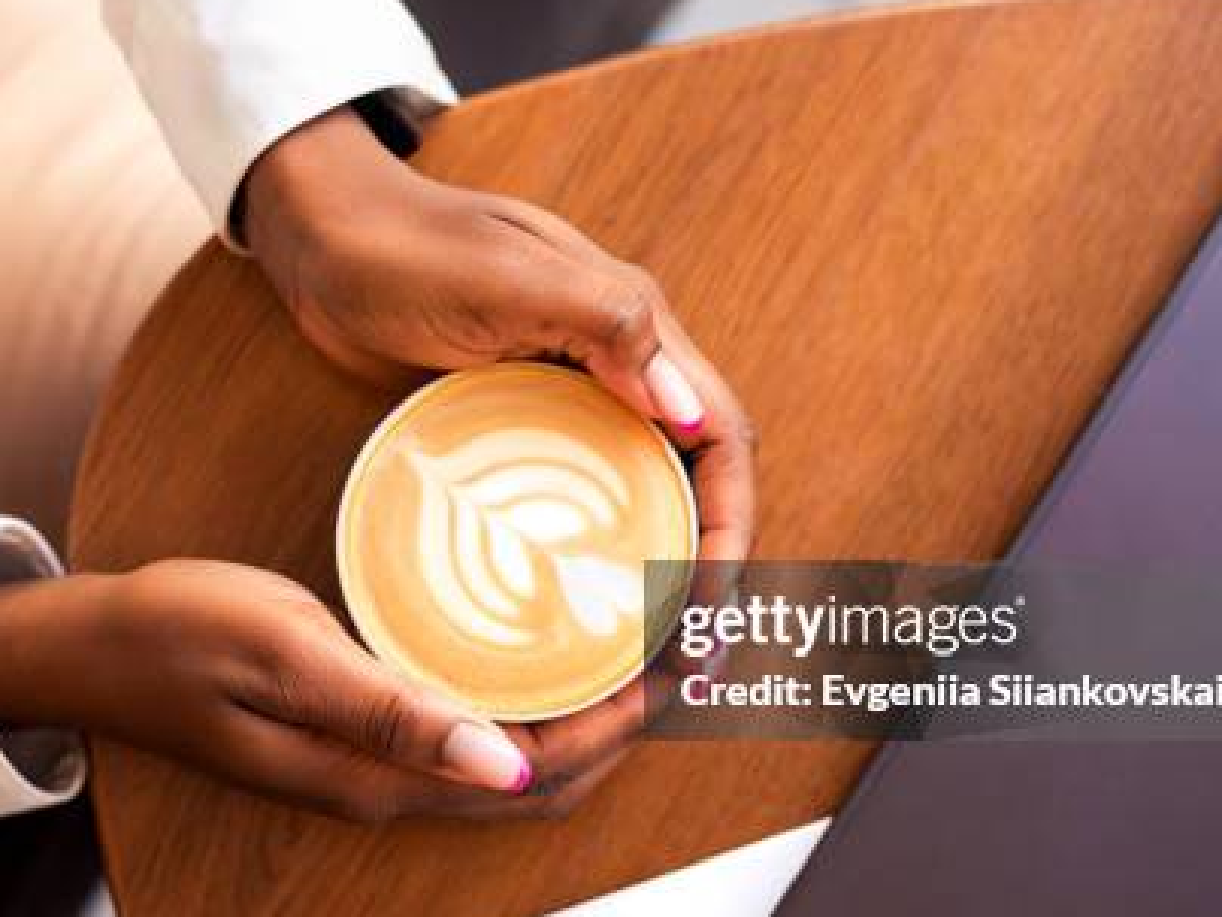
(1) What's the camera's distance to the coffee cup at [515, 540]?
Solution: 60.1 cm
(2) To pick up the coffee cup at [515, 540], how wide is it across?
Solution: 9.5 cm
